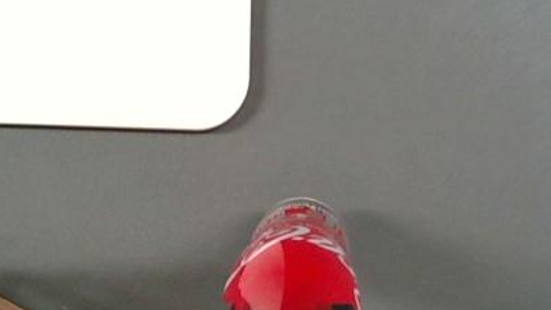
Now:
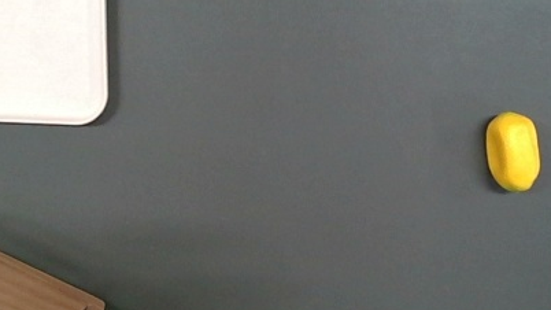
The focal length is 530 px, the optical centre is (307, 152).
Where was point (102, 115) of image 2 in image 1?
[237, 115]
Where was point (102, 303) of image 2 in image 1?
out of view
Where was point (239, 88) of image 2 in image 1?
[456, 74]
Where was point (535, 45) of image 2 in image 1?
out of view
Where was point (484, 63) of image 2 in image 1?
out of view
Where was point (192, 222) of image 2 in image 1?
[371, 291]
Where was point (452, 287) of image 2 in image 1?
out of view
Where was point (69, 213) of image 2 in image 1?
[176, 273]
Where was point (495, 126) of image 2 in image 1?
out of view
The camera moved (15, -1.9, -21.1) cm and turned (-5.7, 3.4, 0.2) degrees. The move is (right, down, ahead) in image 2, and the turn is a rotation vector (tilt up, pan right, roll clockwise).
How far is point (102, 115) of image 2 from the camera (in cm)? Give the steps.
Match in image 1: (237, 115)
Lens distortion: small
Corrected for the turn = (237, 115) rotated by (5.7, -3.4, -0.2) degrees = (203, 61)
Disparity in x = 203 - 102 = 101 px
Pixels from centre = 203 - 307 = -104 px
Depth = (focal length × move right - pixels from centre × move ahead) / disparity = (530 × 15 - (-104) × (-21.1)) / 101 = (7950 - 2194.4) / 101 = 5755.6 / 101 = 57.0 cm
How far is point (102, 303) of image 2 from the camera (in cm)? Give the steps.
Match in image 1: out of view, so can't triangulate
Depth by eye ≈ 59.1 cm
